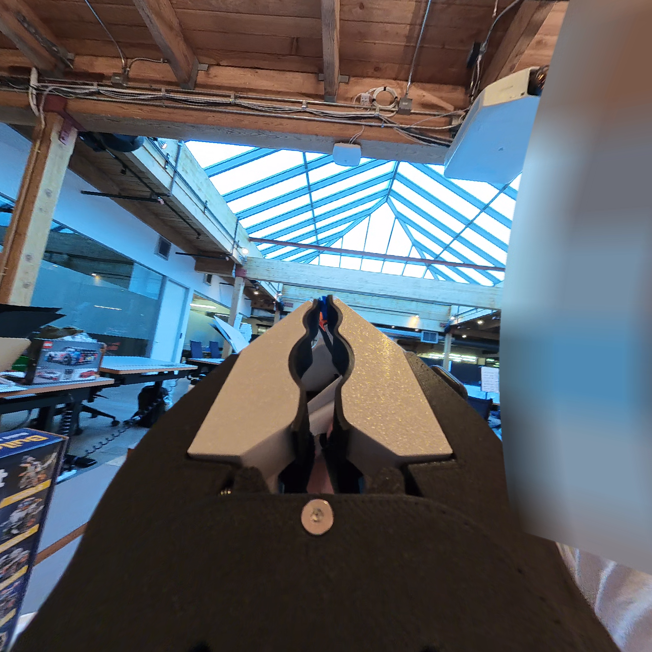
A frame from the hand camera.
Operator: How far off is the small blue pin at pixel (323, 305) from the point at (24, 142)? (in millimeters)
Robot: That's roughly 5286 mm.
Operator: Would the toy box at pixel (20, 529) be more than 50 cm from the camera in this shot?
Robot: no
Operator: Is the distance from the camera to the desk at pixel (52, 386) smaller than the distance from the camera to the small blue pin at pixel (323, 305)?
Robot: no
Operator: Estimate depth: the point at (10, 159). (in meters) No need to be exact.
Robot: It's about 3.18 m away.
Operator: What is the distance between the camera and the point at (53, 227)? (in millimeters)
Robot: Estimated at 3857 mm.
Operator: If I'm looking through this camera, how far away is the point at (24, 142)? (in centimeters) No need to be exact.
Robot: 330 cm, roughly.
